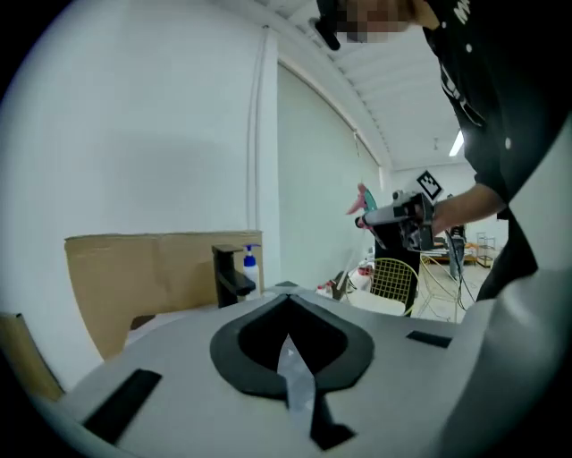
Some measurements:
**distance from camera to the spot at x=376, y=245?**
About 108.4 cm

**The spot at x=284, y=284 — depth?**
About 48.5 cm

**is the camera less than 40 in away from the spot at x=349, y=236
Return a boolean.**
False

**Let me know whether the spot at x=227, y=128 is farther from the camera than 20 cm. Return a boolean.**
True

